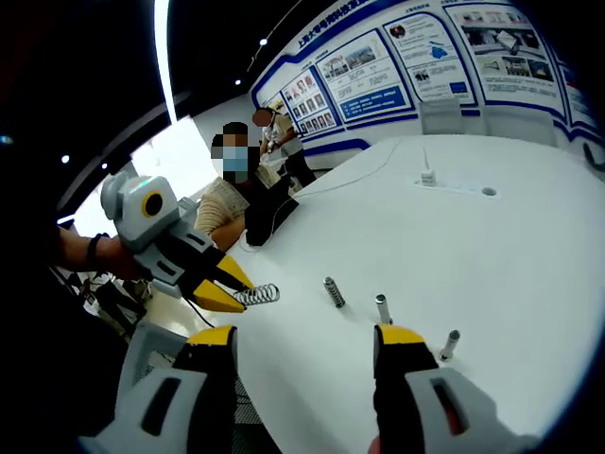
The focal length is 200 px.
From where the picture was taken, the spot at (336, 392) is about 0.6 ft away.
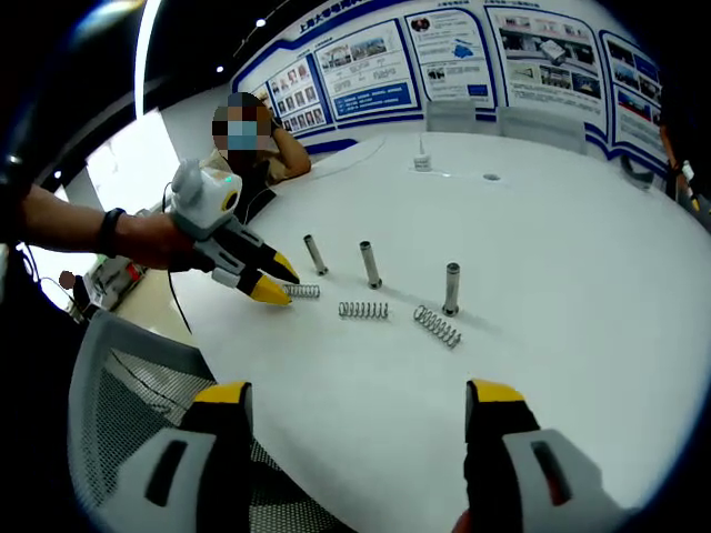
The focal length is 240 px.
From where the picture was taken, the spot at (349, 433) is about 0.5 ft away.
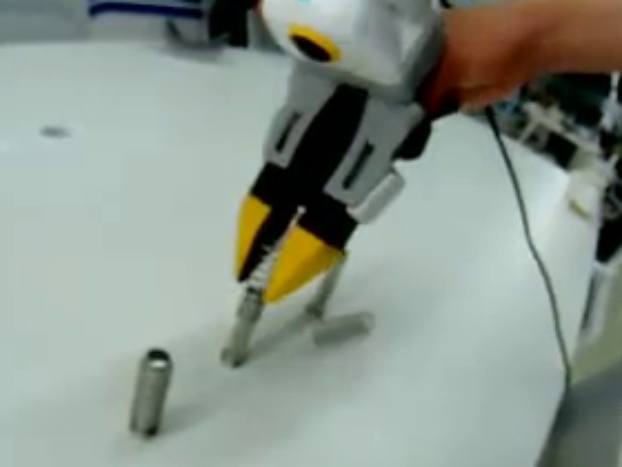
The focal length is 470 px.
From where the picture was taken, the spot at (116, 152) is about 1.7 ft away.
